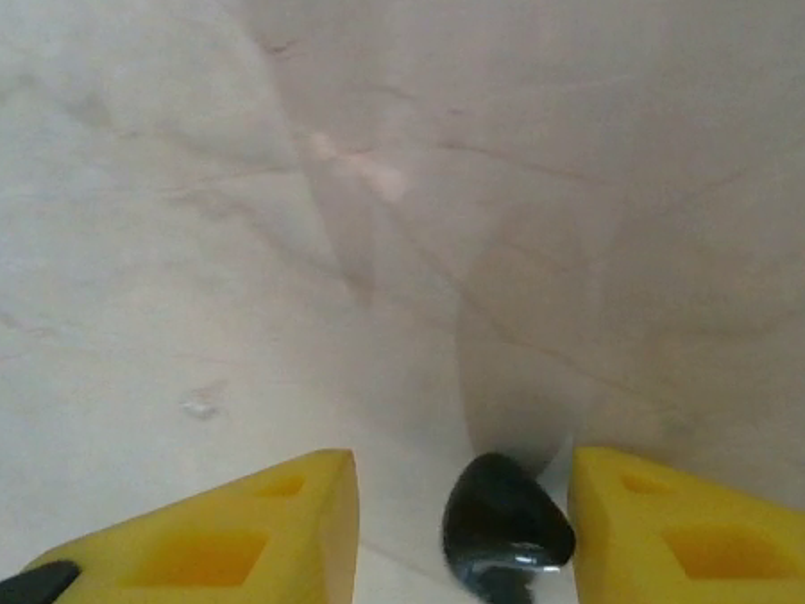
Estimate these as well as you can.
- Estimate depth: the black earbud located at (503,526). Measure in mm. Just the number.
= 86
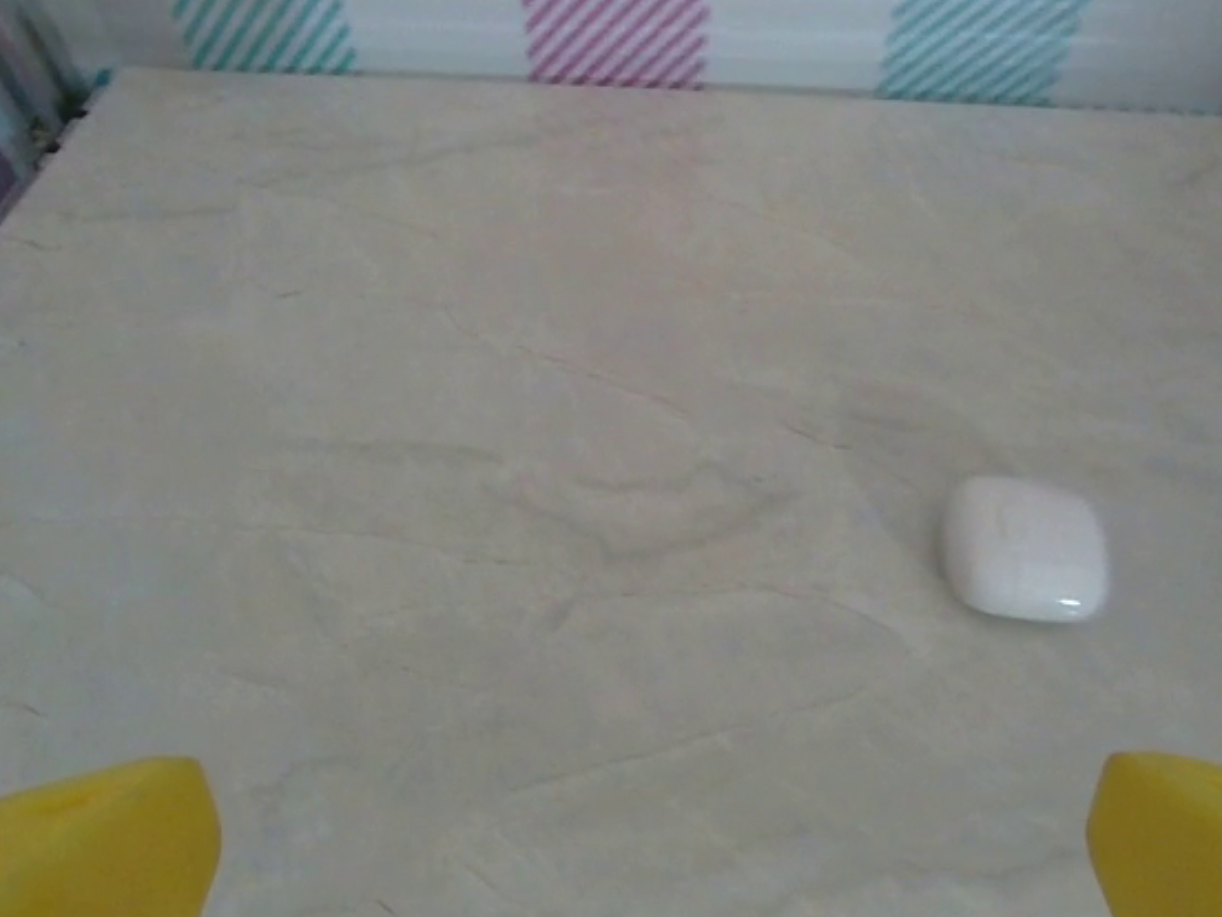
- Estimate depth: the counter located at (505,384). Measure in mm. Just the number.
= 312
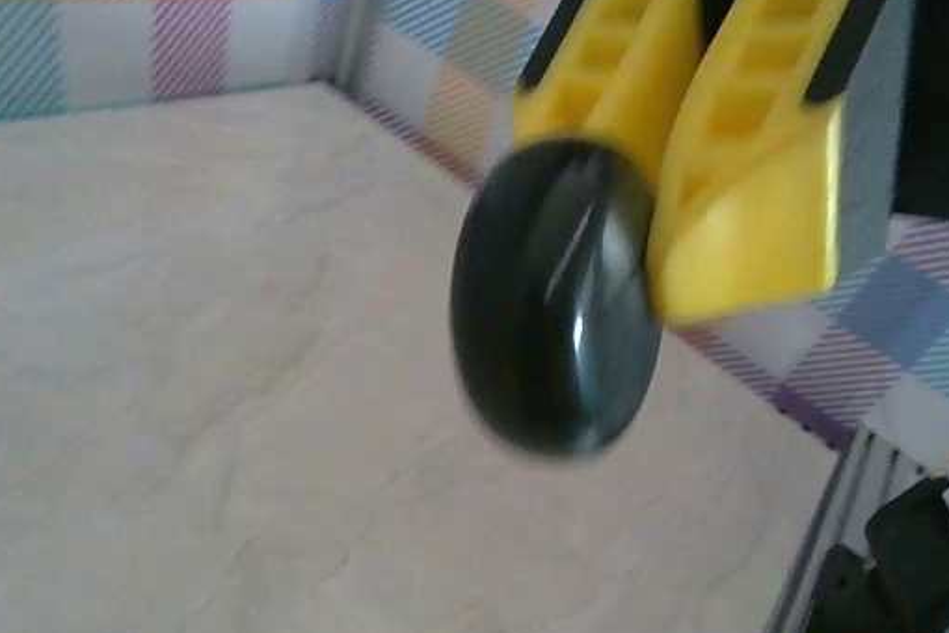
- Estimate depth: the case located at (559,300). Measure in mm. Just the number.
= 94
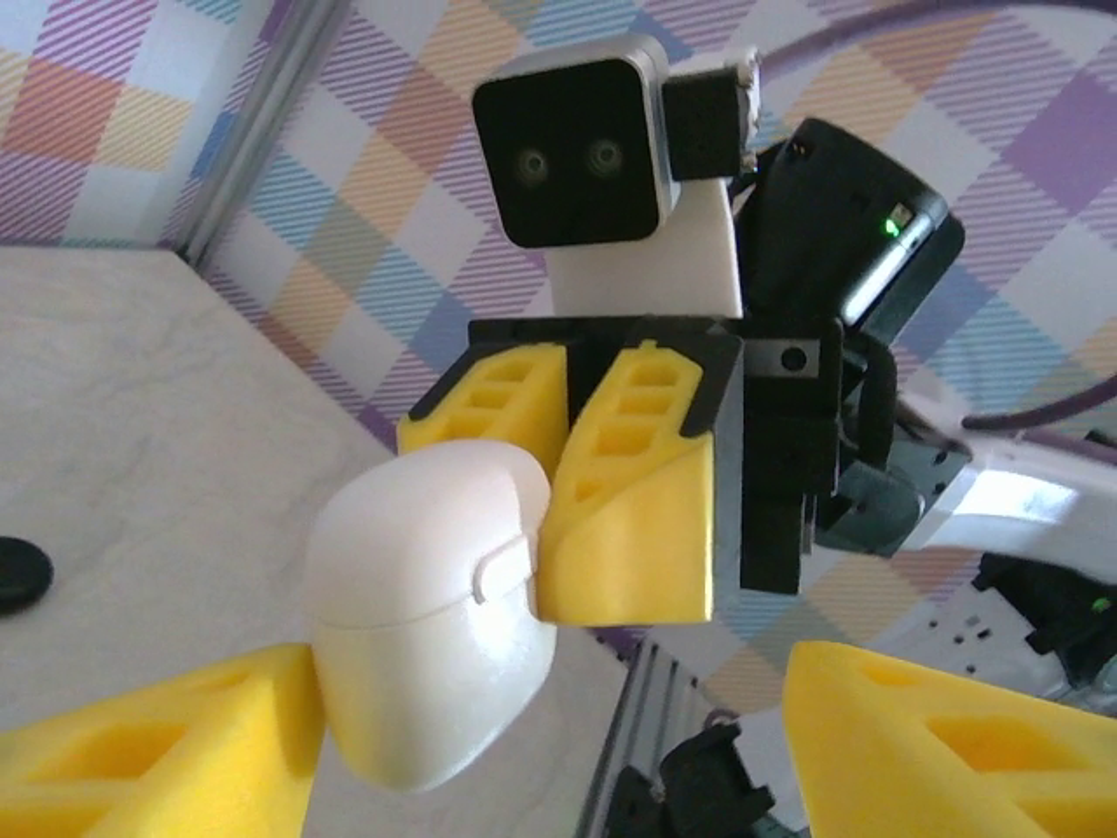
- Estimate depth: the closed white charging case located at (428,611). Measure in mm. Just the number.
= 83
